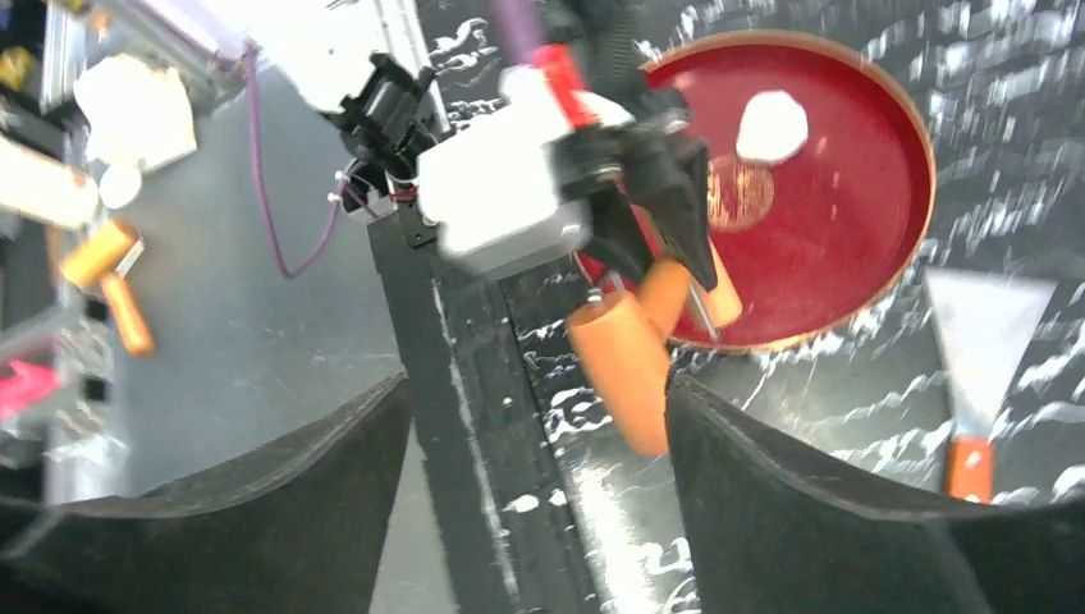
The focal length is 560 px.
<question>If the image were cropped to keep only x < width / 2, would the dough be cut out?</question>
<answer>yes</answer>
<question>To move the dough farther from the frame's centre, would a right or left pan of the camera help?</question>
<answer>left</answer>
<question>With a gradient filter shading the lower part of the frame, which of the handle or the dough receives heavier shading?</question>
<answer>the handle</answer>
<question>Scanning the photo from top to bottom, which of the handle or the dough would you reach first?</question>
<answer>the dough</answer>
